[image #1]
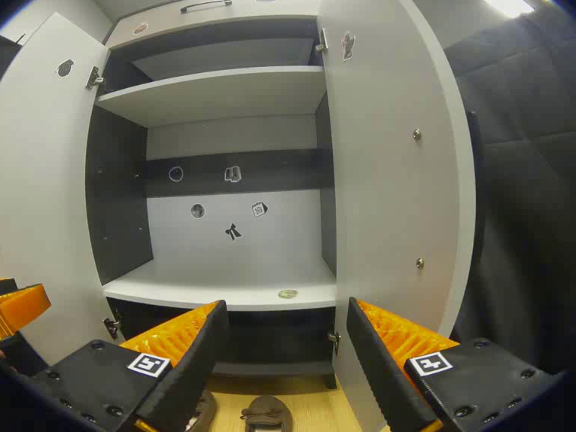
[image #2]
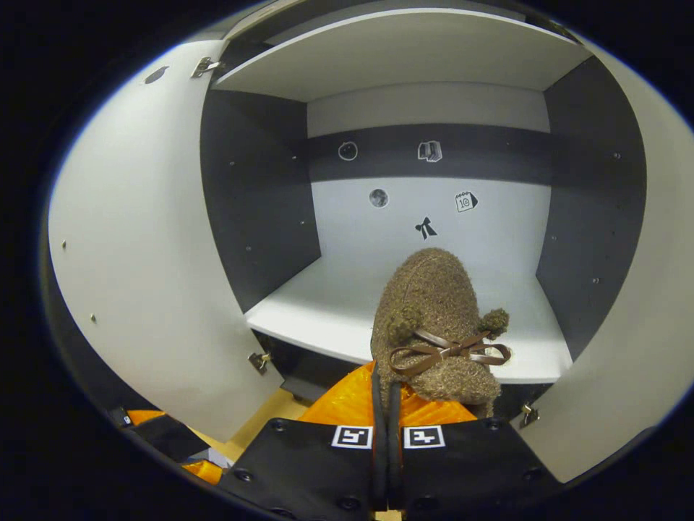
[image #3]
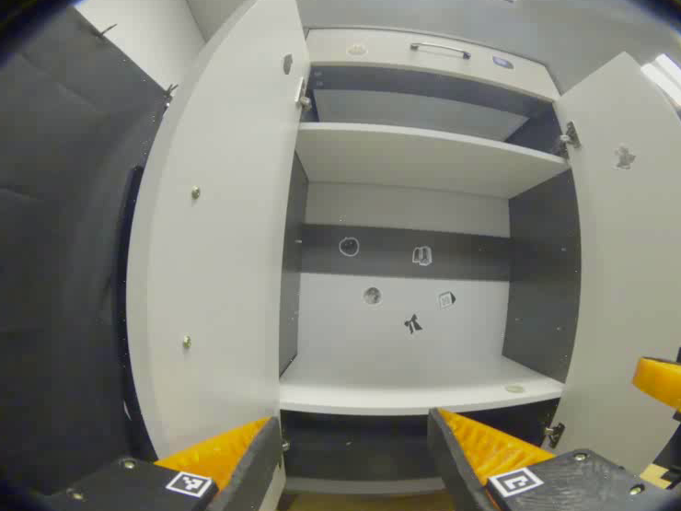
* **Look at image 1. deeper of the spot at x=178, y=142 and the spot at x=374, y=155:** The spot at x=178, y=142
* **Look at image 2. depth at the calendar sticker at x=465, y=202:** 0.365 metres
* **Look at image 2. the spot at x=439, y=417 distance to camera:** 0.071 metres
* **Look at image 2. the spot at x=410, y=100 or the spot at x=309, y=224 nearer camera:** The spot at x=410, y=100
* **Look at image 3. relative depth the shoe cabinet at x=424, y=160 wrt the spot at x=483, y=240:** -0.107 metres
